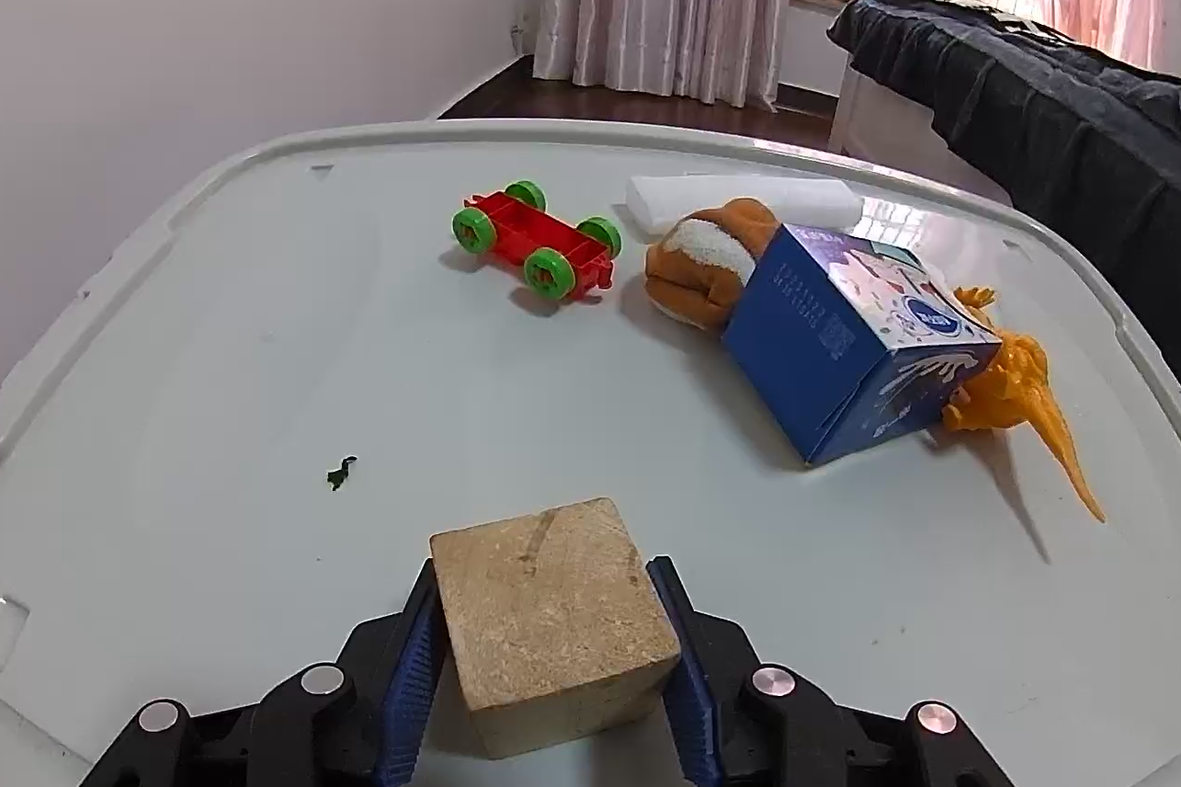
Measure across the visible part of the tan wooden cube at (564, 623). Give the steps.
True size ≈ 3.4 cm
Edges: (453, 649), (659, 601)
Size in pixels = √((659 − 453)² + (649 − 601)²) = 212 px
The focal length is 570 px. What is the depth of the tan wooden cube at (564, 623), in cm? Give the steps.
Depth = focal length × true size / size in pixels = 570 × 3.4 / 212 = 9.1 cm
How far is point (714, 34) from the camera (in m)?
1.400
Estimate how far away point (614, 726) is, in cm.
10.4
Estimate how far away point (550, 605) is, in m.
0.089
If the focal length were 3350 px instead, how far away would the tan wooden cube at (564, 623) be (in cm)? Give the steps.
Depth = focal length × true size / size in pixels = 3350 × 3.4 / 212 = 53.7 cm
